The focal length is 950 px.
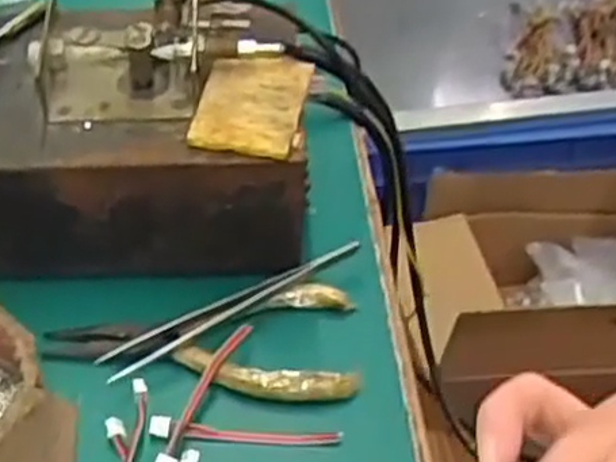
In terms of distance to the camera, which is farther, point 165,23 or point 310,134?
point 310,134

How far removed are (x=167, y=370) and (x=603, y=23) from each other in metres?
0.992

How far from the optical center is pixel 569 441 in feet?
0.823

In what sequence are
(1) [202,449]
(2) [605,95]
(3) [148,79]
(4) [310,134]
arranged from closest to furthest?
(1) [202,449]
(3) [148,79]
(4) [310,134]
(2) [605,95]

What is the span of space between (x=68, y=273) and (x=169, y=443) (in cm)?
10.3

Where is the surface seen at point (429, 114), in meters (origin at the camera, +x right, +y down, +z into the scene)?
(0.138, -0.133, 1.158)

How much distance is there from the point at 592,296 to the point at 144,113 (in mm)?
763

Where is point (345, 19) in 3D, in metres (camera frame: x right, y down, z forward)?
(0.047, -0.289, 1.375)

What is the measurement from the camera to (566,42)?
1214 mm

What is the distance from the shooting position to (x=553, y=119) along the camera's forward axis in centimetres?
114.5

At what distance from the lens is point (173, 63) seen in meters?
0.408

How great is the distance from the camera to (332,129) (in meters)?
0.523

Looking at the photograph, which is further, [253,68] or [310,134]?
[310,134]

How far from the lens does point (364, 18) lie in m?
1.395

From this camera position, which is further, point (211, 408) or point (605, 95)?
point (605, 95)

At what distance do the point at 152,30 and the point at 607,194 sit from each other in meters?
0.772

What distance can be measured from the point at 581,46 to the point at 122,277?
0.915m

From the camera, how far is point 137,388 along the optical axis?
37.8 cm

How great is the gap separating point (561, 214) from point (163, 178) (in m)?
0.765

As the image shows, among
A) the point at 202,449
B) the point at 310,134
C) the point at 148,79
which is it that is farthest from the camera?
the point at 310,134

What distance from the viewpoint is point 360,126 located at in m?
0.521

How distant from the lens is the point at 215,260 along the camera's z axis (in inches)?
16.74

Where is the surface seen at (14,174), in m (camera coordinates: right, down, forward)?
(-0.119, -0.023, 0.378)
